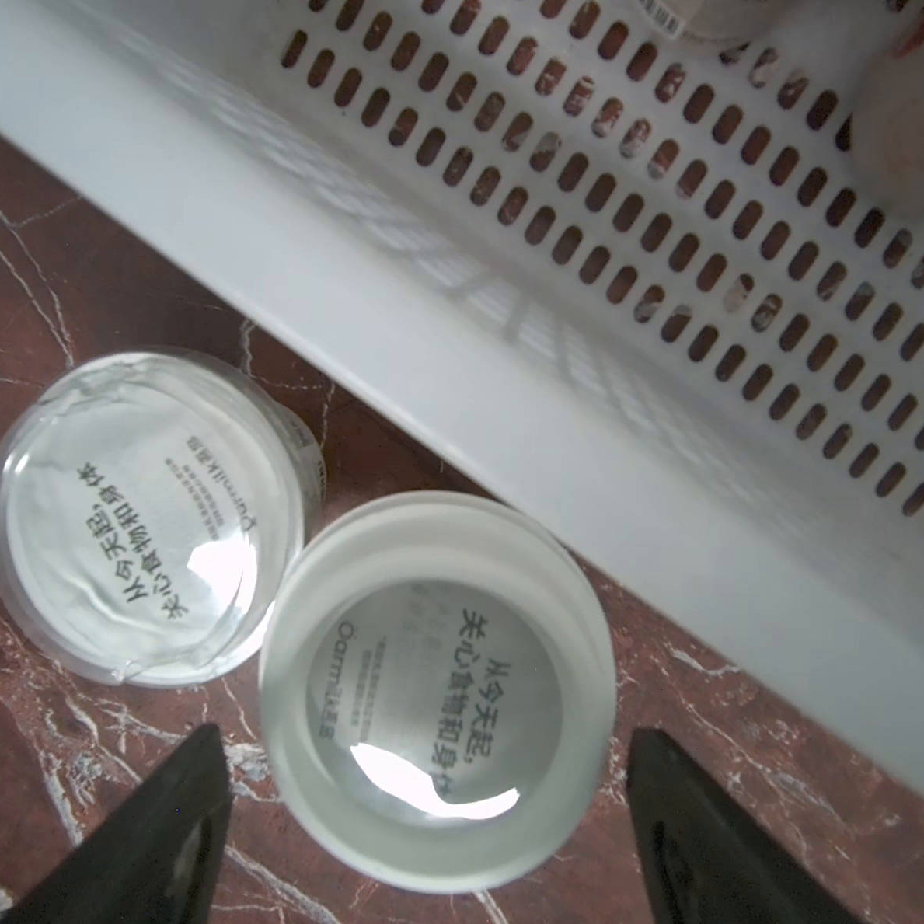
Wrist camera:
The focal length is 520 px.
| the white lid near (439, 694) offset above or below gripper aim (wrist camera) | Up by 0.1 centimetres. |
